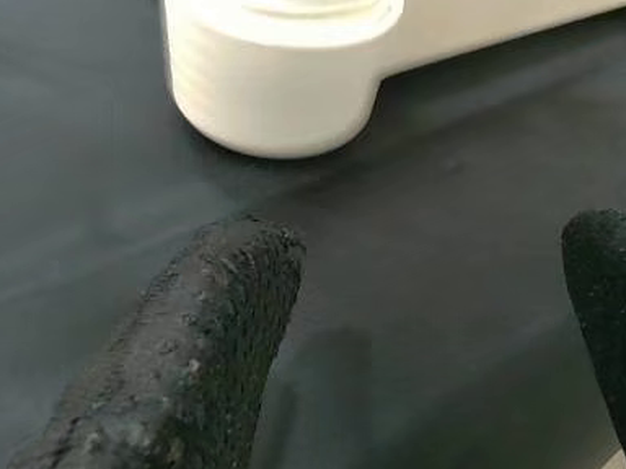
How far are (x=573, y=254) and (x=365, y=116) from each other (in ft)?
0.341

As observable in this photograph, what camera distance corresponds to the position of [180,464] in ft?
0.210

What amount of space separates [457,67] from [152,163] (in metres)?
0.112

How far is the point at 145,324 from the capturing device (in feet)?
0.231

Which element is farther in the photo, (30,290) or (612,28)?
(612,28)

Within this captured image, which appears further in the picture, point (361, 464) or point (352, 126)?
point (352, 126)

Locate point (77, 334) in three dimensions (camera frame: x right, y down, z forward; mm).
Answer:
(-49, 21, 146)

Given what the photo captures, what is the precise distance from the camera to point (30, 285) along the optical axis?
0.501 ft

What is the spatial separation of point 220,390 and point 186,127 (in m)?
0.131

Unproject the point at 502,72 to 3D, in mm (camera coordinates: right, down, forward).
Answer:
(68, -58, 229)

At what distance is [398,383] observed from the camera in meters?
0.149

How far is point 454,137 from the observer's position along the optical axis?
0.668ft

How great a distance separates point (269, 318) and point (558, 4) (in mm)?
195

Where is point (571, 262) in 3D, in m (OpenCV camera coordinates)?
(0.040, 0.005, 0.100)

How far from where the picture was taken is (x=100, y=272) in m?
0.157

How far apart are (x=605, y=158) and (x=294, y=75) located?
0.366 feet

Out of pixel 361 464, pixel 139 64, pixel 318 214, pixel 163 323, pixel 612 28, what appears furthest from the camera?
pixel 612 28

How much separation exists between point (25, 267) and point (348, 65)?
3.44 inches

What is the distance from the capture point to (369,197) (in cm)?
18.3

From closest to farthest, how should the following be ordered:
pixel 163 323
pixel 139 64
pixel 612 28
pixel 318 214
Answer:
pixel 163 323
pixel 318 214
pixel 139 64
pixel 612 28

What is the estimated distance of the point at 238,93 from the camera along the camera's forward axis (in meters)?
0.166

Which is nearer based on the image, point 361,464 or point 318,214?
point 361,464

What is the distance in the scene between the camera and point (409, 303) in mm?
163
